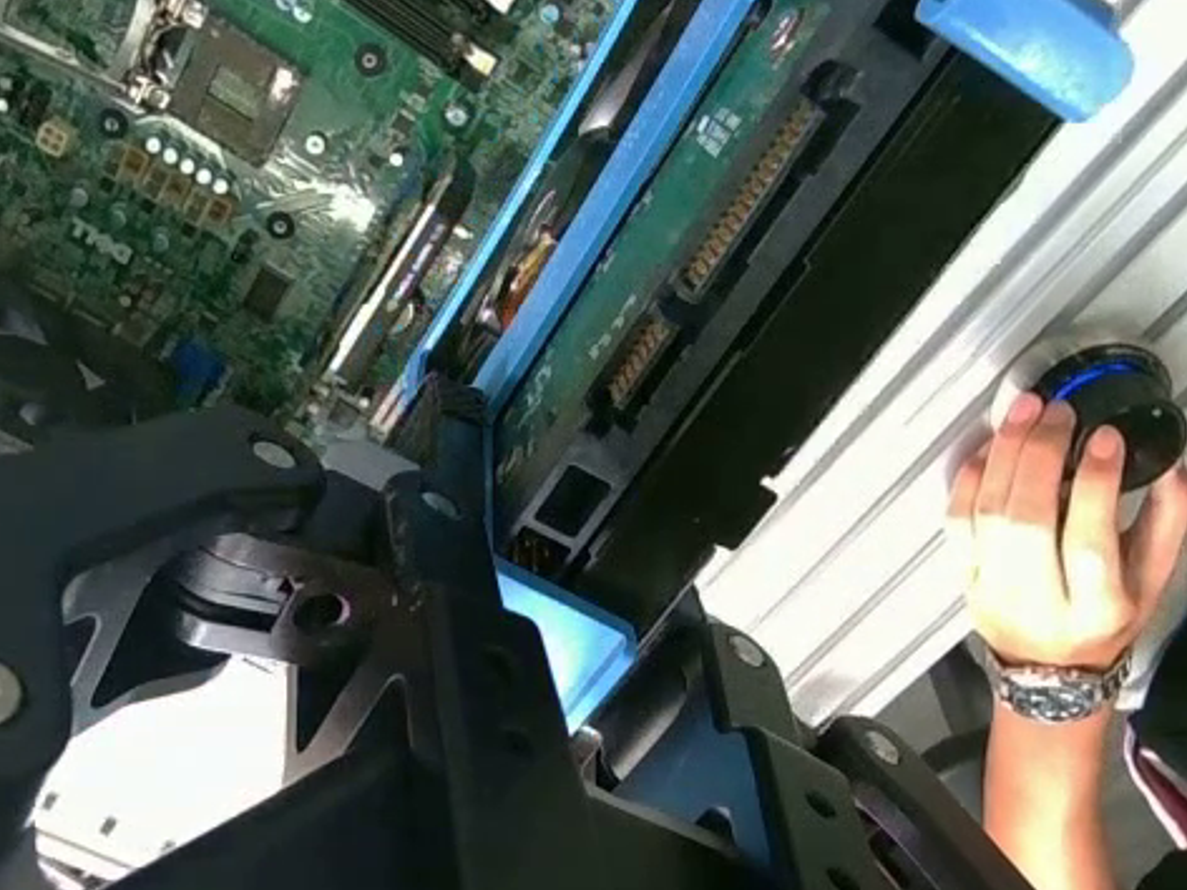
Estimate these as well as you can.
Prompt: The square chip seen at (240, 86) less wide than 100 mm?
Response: yes

